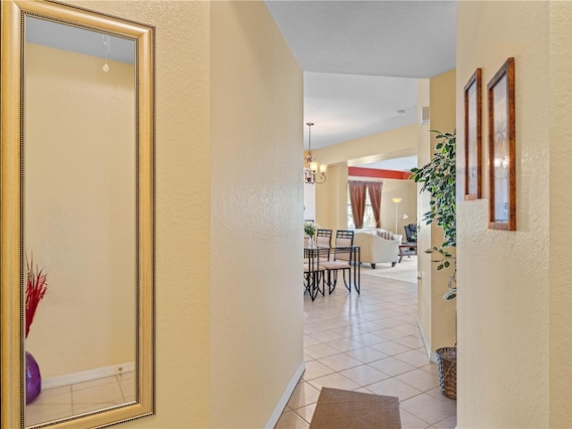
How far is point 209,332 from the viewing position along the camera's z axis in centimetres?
155

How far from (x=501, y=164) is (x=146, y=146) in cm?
125

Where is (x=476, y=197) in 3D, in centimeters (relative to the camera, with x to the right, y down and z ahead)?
(78, -7, 160)

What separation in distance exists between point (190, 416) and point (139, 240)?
71 cm

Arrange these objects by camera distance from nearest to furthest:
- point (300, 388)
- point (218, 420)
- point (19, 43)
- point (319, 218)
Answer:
1. point (19, 43)
2. point (218, 420)
3. point (300, 388)
4. point (319, 218)

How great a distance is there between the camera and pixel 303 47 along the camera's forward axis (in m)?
2.93

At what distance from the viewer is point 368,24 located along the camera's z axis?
2.54 meters

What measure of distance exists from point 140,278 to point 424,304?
3231 mm

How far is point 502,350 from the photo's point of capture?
1.35m

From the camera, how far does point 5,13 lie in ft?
4.09

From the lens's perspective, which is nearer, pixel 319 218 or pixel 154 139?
pixel 154 139

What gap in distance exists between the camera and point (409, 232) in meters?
12.7

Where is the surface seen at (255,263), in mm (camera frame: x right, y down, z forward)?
(-159, 255, 2064)

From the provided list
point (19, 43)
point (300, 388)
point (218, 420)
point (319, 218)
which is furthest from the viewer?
point (319, 218)

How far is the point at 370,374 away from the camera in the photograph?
315 cm

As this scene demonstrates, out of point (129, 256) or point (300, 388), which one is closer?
point (129, 256)

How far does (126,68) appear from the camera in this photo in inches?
57.2

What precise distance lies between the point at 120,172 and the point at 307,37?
1852 mm

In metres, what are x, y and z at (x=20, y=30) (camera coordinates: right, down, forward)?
(-0.84, -0.58, 1.27)

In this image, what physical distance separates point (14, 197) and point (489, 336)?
174 centimetres

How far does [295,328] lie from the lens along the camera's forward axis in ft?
9.77

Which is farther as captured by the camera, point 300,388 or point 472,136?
point 300,388

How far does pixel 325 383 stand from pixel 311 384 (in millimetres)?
109
